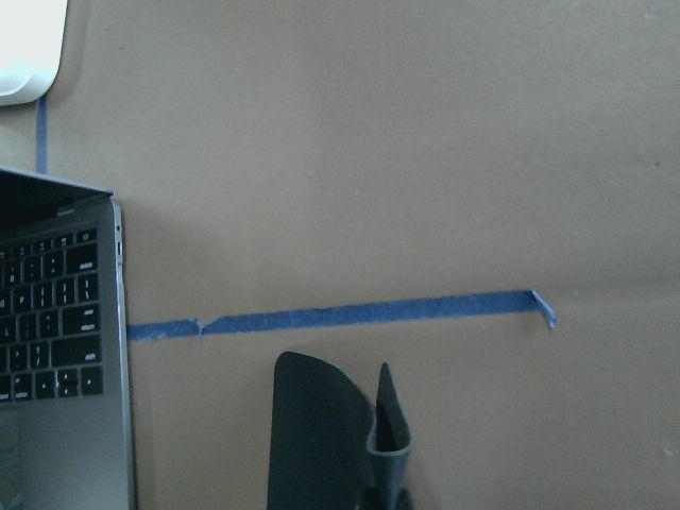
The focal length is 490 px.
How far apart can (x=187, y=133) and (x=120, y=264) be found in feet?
0.289

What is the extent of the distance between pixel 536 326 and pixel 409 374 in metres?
0.061

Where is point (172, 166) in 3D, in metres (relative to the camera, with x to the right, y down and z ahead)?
(-0.100, -0.052, 0.292)

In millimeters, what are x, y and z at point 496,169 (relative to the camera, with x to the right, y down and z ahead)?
(72, -39, 228)

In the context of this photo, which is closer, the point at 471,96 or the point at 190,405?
the point at 471,96

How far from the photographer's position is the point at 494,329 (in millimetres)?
221

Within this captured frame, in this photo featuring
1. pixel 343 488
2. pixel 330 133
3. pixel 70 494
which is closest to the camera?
pixel 343 488

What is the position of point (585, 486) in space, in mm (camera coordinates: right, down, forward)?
(102, 97, 203)

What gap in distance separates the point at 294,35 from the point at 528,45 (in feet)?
0.404

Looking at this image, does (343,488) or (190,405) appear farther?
(190,405)

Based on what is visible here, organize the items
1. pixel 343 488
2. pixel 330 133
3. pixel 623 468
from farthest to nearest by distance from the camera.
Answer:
1. pixel 330 133
2. pixel 343 488
3. pixel 623 468

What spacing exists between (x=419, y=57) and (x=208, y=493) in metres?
0.252

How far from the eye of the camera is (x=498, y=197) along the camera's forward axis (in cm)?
22.7

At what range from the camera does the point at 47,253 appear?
1.020ft

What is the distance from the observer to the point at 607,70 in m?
0.216

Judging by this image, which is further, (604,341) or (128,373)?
(128,373)

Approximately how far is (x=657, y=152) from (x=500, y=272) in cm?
8.1

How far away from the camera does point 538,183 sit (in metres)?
0.221

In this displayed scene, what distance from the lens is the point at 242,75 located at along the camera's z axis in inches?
11.05

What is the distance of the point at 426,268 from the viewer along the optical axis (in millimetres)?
234

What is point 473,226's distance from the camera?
22.9 cm

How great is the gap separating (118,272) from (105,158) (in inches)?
2.95

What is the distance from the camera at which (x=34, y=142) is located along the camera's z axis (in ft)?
1.090
